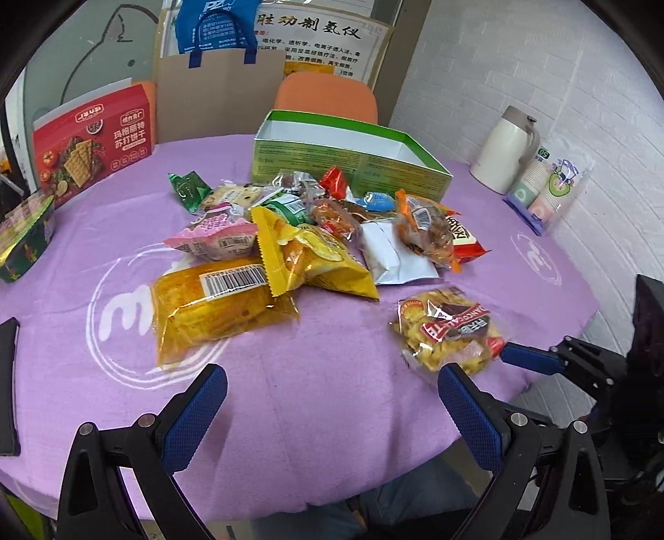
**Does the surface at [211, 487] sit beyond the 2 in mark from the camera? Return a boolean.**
True

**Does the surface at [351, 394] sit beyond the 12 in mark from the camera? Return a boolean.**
False

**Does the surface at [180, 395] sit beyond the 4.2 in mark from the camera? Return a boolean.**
False

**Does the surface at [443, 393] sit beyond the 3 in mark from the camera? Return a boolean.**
True

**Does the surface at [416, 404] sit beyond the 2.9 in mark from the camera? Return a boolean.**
True

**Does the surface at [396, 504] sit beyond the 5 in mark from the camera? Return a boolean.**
True

